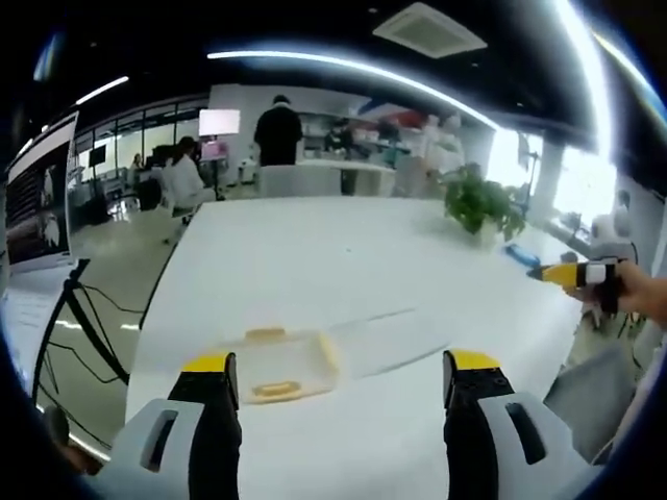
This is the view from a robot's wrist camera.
What is the distance between the camera and point (378, 146), in cm?
=> Approx. 396.5 centimeters.
Give me the range from the camera to the long white table at (313, 260). In cm, please.
=> Approx. 55.5 centimeters.
Point (421, 119) and point (258, 335): which one is nearer to the camera?
=> Point (258, 335).
When you look at this picture and think about how far things are from the camera, which would you say is nearer, point (430, 399) or point (513, 278)?
=> Point (430, 399).
Guess how far point (351, 438) is from the lens. In cm, please.
=> Approx. 19.4 centimeters.
the camera and point (365, 134) less than 200 centimeters apart? True or false?
=> False.
